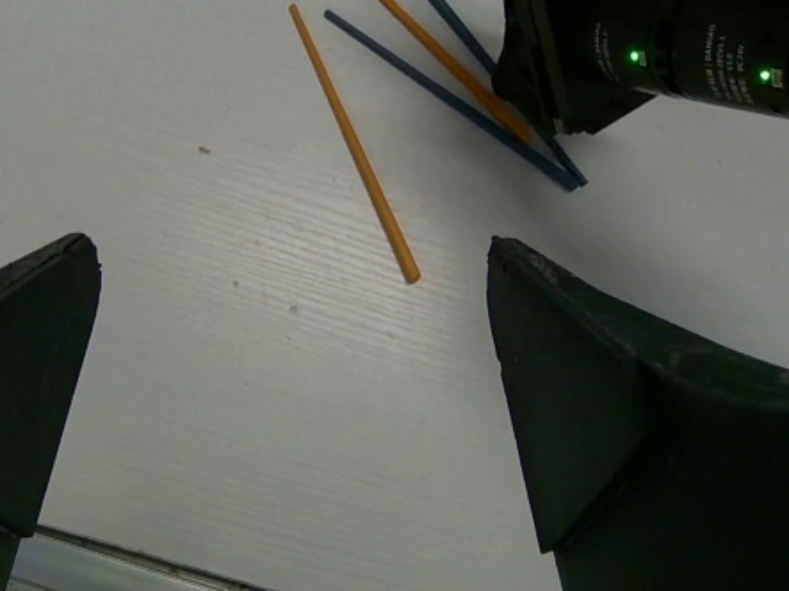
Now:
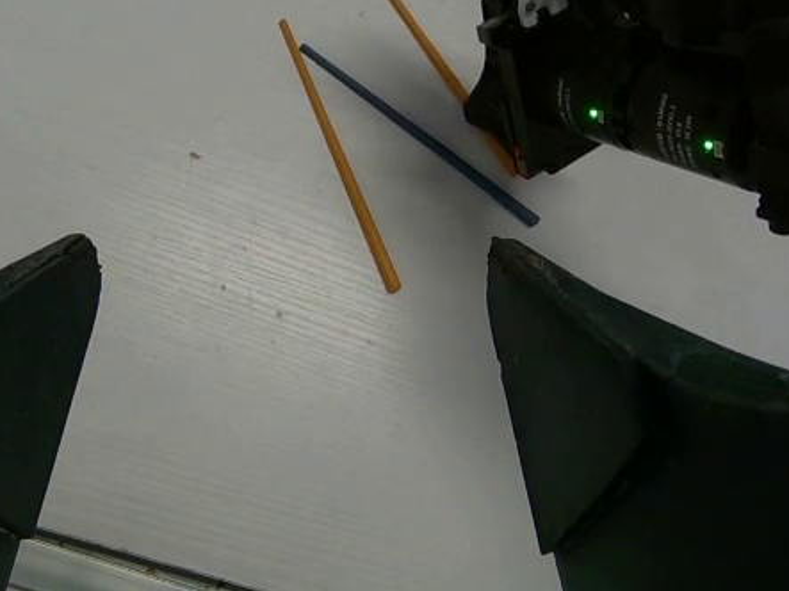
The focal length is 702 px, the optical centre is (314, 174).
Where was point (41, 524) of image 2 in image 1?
[53, 524]
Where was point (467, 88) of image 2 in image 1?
[493, 57]
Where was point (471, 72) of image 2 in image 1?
[493, 43]
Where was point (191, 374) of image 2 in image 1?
[205, 373]
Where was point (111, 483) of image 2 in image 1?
[127, 484]
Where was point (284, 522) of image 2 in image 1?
[303, 522]
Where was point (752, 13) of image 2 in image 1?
moved
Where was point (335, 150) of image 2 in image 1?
[349, 137]
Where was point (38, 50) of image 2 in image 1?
[46, 53]
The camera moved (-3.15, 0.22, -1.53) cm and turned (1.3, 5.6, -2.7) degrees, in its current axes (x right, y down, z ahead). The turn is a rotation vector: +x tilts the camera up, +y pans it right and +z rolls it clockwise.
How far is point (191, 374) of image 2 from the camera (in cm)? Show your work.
Match in image 1: (205, 373)
Lens distortion: small
Corrected for the turn = (205, 373) rotated by (-1.3, -5.6, 2.7) degrees = (122, 388)
Disparity in x = 122 − 191 = -69 px
Pixels from centre = 122 − 314 = -192 px
Depth = (focal length × move right − pixels from centre × move ahead) / disparity = (702 × (-3.15) − (-192) × (-1.53)) / (-69) = (-2211.3 − 293.76) / (-69) = -2505.06 / (-69) = 36.3 cm
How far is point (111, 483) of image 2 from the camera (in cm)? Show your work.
Match in image 1: (127, 484)
Lens distortion: small
Corrected for the turn = (127, 484) rotated by (-1.3, -5.6, 2.7) degrees = (33, 503)
Disparity in x = 33 − 111 = -78 px
Pixels from centre = 33 − 314 = -281 px
Depth = (focal length × move right − pixels from centre × move ahead) / disparity = (702 × (-3.15) − (-281) × (-1.53)) / (-78) = (-2211.3 − 429.93) / (-78) = -2641.23 / (-78) = 33.9 cm
